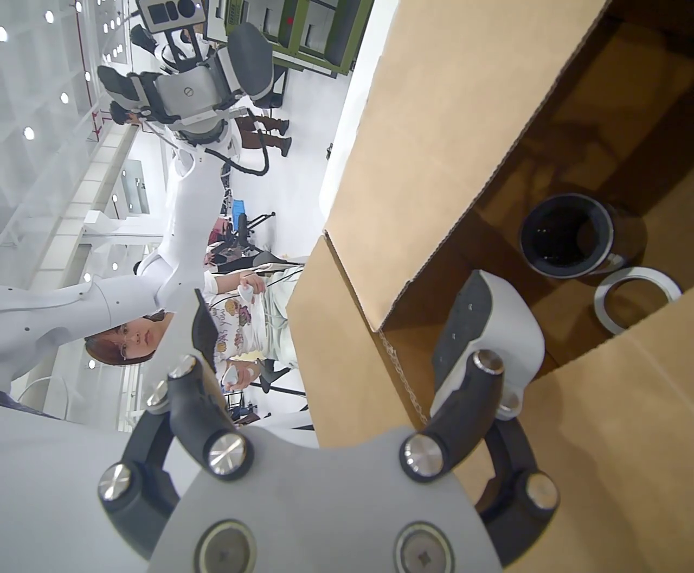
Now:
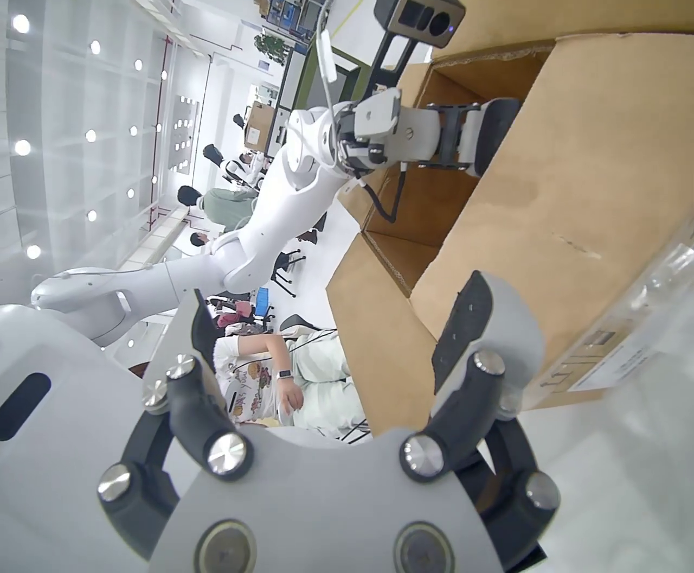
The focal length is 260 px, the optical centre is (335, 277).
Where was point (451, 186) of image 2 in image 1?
hidden
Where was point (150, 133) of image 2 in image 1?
[70, 16]
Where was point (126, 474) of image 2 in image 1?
on the gripper
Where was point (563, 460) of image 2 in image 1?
hidden
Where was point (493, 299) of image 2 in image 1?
on the gripper
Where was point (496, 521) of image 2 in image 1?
on the gripper
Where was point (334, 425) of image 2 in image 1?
hidden
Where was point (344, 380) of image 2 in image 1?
hidden
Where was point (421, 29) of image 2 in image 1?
moved
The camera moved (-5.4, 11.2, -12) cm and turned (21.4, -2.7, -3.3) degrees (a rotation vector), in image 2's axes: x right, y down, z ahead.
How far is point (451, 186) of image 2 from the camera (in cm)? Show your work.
Same point in image 1: hidden, so can't triangulate
Depth ≈ 39.0 cm
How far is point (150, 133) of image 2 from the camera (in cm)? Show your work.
Same point in image 1: (70, 16)
Lens distortion: too large to triangulate
Depth ≈ 558.6 cm
